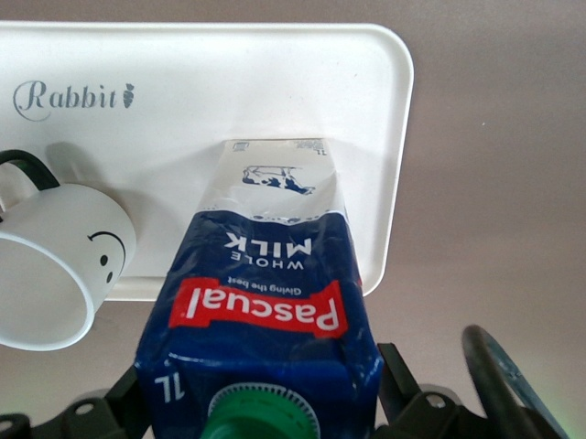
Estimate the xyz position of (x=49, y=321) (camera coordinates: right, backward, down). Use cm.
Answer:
(-17.3, -24.8, 7.1)

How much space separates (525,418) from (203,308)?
0.310 feet

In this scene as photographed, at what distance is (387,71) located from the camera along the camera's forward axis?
0.235 metres

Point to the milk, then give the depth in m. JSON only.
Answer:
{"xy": [261, 301], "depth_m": 0.118}

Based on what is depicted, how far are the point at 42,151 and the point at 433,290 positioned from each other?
0.346 meters

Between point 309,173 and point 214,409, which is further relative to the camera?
point 309,173

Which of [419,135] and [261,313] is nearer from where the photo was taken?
[261,313]

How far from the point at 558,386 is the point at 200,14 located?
50.9 cm

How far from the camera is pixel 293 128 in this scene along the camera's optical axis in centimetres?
25.4

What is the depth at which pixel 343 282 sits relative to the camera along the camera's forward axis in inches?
4.98

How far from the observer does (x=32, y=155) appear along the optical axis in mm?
244

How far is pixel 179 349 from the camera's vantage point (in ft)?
0.326

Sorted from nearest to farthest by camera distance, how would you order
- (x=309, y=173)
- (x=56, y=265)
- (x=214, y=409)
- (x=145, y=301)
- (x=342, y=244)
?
(x=214, y=409)
(x=342, y=244)
(x=309, y=173)
(x=56, y=265)
(x=145, y=301)

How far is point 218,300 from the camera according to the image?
0.115m

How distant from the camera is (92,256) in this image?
22.8cm

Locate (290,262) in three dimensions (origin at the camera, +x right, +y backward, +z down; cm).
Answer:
(-0.2, -13.7, 1.6)

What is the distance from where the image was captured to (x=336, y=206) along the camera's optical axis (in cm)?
17.4

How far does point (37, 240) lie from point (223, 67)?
6.12 inches
